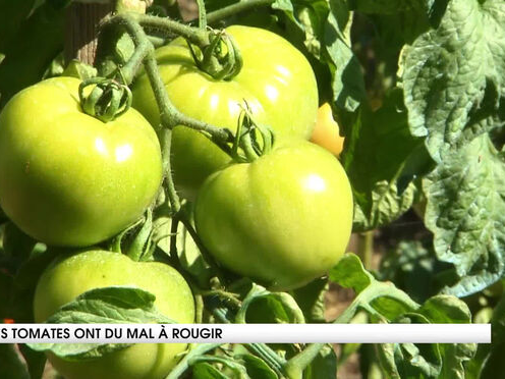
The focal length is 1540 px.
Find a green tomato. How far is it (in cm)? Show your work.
Pixel: (224, 99)
Endpoints: (155, 125), (310, 68)
Size in pixels = √((310 - 155)² + (125 - 68)²) = 165 px
Physical size ≈ 7.2 cm
Depth = focal length · physical size / size in pixels = 1540 · 7.2 / 165 = 67.2 cm
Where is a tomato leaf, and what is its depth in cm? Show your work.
Pixel: (383, 163)
Endpoints: (378, 226), (390, 91)
Size in pixels = √((390 - 378)² + (226 - 91)²) = 136 px
Physical size ≈ 6.8 cm
Depth = focal length · physical size / size in pixels = 1540 · 6.8 / 136 = 77.0 cm
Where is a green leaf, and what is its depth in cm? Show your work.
Pixel: (102, 313)
Endpoints: (32, 348), (154, 295)
Size in pixels = √((154 - 32)² + (348 - 295)²) = 133 px
Physical size ≈ 5.3 cm
Depth = focal length · physical size / size in pixels = 1540 · 5.3 / 133 = 61.4 cm
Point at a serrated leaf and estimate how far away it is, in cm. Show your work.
Pixel: (473, 214)
Endpoints: (473, 141), (473, 291)
Size in pixels = 291 - 141 = 150 px
Physical size ≈ 7.4 cm
Depth = focal length · physical size / size in pixels = 1540 · 7.4 / 150 = 76.0 cm
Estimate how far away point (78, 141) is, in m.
0.62
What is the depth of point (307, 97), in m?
0.69
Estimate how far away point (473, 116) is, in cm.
71.0
